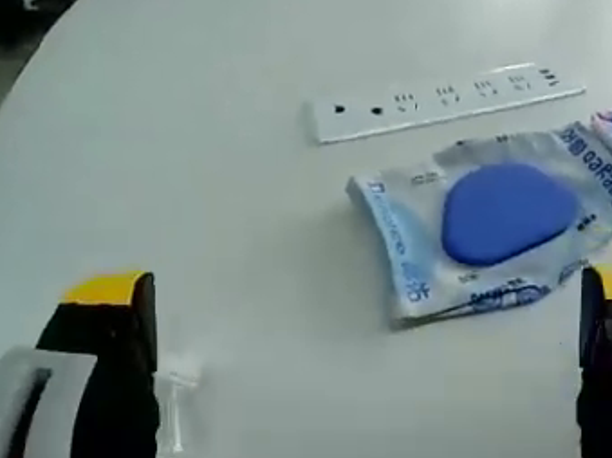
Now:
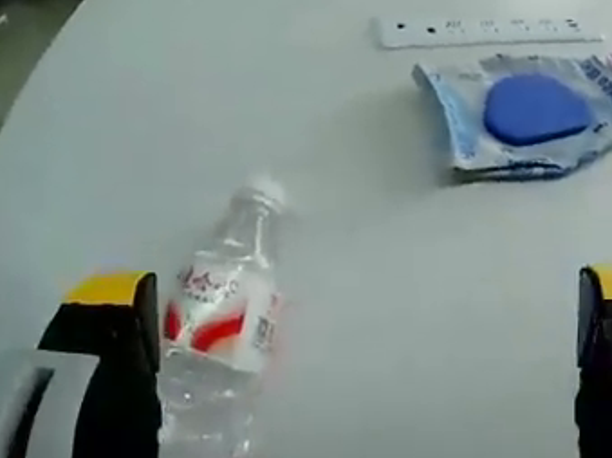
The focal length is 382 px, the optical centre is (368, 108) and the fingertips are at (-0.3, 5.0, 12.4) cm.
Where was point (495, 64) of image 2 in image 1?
[455, 155]
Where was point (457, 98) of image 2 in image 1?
[405, 214]
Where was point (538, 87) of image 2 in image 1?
[510, 180]
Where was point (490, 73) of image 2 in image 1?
[448, 168]
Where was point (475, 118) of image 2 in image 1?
[430, 237]
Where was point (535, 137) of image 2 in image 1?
[506, 252]
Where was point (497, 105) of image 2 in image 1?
[458, 215]
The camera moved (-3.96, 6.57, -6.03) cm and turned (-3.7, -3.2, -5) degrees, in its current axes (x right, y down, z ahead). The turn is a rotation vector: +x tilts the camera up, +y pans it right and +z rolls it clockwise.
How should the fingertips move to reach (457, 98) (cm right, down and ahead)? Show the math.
Same point in image 1: (405, 214)
Lens distortion: small
Without the rotation = (405, 214) rotated by (3.7, 3.2, 5) degrees = (418, 192)
Shift in y = 192 - 98 = 94 px
Pixels from centre = 192 - 108 = 84 px
Depth = (focal length · move down - pixels from centre · move ahead) / shift = (382 · 6.57 - 84 · (-6.03)) / 94 = (2509.74 - (-506.52)) / 94 = 3016.26 / 94 = 32.1 cm
Right of the camera = (x - centre x) · depth / focal length = (457 - 368) · 32.1 / 382 = 7.5 cm
Down from the camera = (y - centre y) · depth / focal length = (98 - 108) · 32.1 / 382 = -0.8 cm
Offset = (right, down, depth) - fingertips = (7.5, -0.8, 32.1) - (-0.3, 5.0, 12.4) = (7.8, -5.8, 19.7) cm
Would closing now pinch that exact spot? no
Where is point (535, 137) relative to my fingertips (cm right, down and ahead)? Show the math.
Same point in image 1: (506, 252)
Lens distortion: too large to triangulate
Depth ≈ 28.7 cm
Right of the camera ≈ 13.4 cm
Down from the camera ≈ 2.4 cm
Offset = (right, down, depth) - fingertips = (13.4, 2.4, 28.7) - (-0.3, 5.0, 12.4) = (13.7, -2.6, 16.3) cm
Would closing now pinch that exact spot? no
